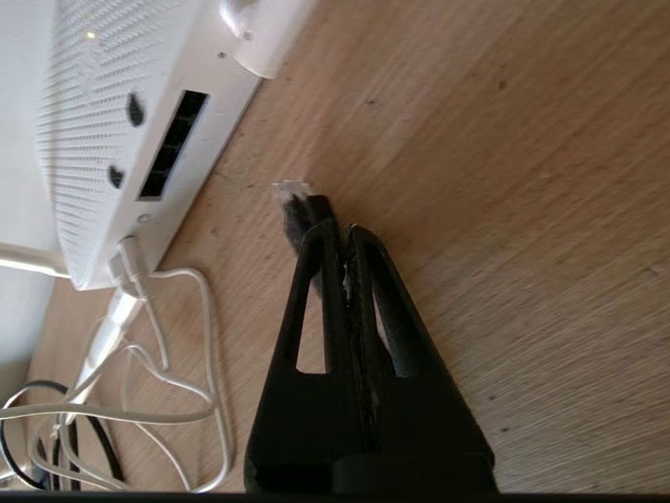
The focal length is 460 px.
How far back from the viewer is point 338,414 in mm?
76

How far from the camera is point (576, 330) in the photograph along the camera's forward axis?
0.10 m

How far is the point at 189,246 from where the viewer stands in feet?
0.66

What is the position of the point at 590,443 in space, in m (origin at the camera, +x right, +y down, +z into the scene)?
(0.053, 0.040, 0.097)

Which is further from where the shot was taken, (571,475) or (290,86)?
(290,86)

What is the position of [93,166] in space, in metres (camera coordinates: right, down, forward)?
(-0.103, -0.036, 0.186)

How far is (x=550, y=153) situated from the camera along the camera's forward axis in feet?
0.31

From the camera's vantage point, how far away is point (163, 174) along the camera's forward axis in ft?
0.56

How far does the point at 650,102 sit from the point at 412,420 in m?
0.07

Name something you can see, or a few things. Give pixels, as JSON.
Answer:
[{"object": "ethernet cable", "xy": [301, 210]}]

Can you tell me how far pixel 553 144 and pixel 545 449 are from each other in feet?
0.22

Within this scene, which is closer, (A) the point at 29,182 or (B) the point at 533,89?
(B) the point at 533,89

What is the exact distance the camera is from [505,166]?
0.10m

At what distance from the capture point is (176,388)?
0.22 meters

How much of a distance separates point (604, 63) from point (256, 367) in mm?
142

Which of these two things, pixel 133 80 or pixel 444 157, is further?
pixel 133 80

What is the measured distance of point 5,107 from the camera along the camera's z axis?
22.8cm
